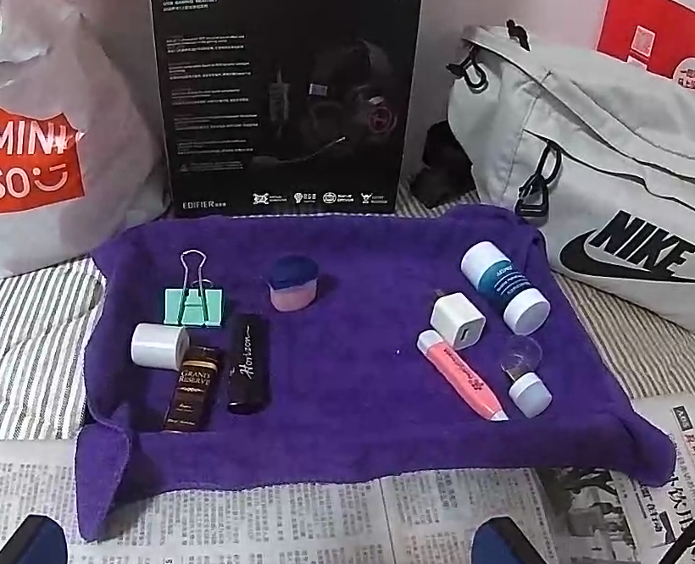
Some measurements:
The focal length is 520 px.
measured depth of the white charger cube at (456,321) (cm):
35
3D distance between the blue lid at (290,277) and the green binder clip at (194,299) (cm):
7
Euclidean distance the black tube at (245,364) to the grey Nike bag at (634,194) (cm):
34
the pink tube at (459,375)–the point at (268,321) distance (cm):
14
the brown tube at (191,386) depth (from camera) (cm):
30
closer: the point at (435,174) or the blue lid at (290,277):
blue lid at (290,277)
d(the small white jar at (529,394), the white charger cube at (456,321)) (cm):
7
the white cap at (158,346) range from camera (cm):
31
